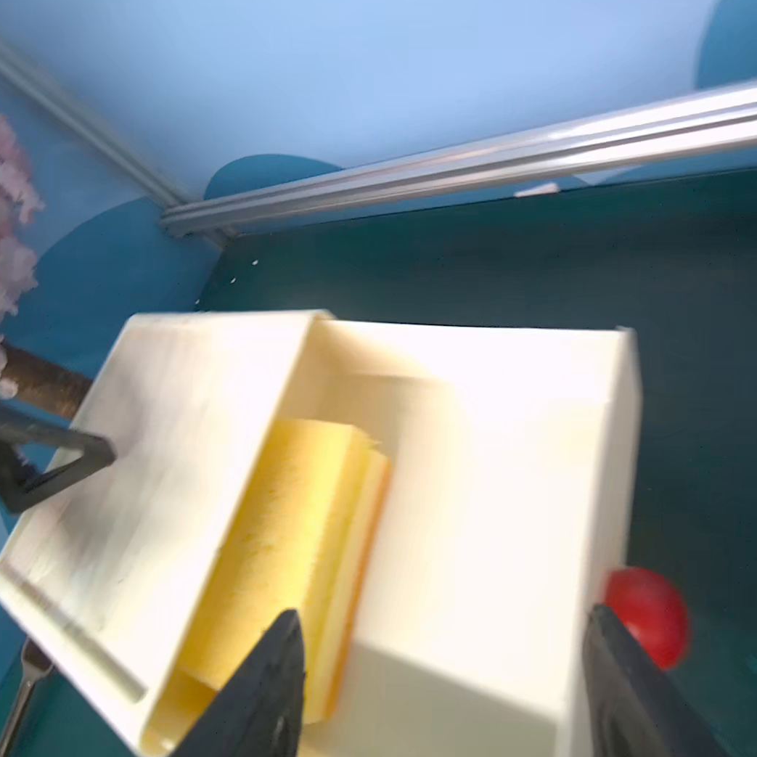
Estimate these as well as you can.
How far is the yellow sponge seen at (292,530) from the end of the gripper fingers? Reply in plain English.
The yellow sponge seen at (292,530) lies roughly 153 millimetres from the fingertips.
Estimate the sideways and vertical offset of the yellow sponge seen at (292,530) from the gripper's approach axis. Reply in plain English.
To line the gripper up with the yellow sponge seen at (292,530) in its own frame, it should move 67 millimetres left and 80 millimetres down.
